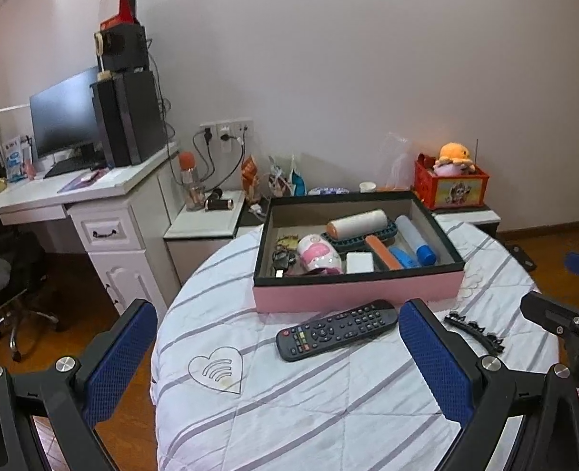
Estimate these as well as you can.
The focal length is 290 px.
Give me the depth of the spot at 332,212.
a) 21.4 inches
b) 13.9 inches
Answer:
a)
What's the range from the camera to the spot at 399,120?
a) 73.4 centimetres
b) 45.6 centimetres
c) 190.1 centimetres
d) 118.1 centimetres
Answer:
d)
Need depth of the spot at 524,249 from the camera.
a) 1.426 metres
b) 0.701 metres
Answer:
a)
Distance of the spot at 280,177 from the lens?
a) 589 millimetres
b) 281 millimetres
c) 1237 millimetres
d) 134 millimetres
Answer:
c)
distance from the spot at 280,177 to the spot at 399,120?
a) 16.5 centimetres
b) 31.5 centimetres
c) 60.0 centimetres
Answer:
c)
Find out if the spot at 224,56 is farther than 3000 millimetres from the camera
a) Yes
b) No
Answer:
b)
